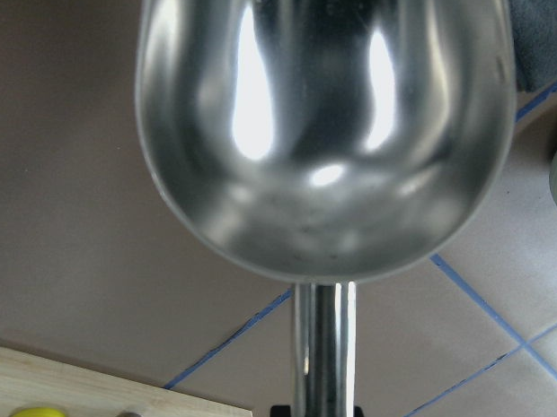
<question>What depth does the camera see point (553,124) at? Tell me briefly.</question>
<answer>Its depth is about 38.4 cm.</answer>
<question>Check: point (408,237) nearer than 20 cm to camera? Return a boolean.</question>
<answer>True</answer>
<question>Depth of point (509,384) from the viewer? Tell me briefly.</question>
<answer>Its depth is about 70.7 cm.</answer>
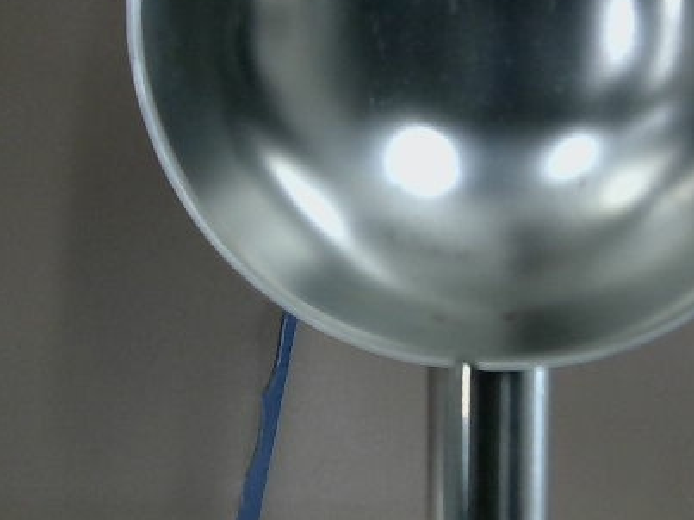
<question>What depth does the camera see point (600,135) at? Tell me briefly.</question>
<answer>Its depth is about 13.2 cm.</answer>
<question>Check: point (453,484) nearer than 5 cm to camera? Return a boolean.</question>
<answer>False</answer>
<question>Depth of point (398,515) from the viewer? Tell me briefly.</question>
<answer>Its depth is about 36.3 cm.</answer>
